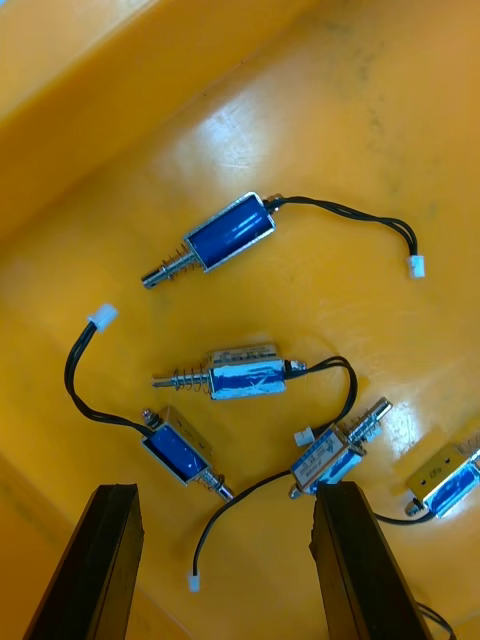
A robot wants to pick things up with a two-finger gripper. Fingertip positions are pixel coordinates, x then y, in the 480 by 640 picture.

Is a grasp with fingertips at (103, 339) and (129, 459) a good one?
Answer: No

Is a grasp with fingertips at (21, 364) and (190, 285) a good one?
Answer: Yes

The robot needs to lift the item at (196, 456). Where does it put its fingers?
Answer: [[54, 420], [179, 382]]

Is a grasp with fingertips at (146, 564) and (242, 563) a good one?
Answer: Yes

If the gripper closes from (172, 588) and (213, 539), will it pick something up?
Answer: No

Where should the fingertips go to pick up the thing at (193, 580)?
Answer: [[168, 552], [225, 556]]

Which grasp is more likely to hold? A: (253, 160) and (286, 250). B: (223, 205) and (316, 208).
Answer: A

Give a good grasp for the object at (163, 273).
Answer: [[256, 158], [277, 265]]

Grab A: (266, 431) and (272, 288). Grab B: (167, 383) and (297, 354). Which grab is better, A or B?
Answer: A

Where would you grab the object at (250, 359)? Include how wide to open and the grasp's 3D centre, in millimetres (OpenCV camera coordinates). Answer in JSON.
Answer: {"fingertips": [[257, 319], [258, 409]], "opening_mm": 40, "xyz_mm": [11, 23, 162]}

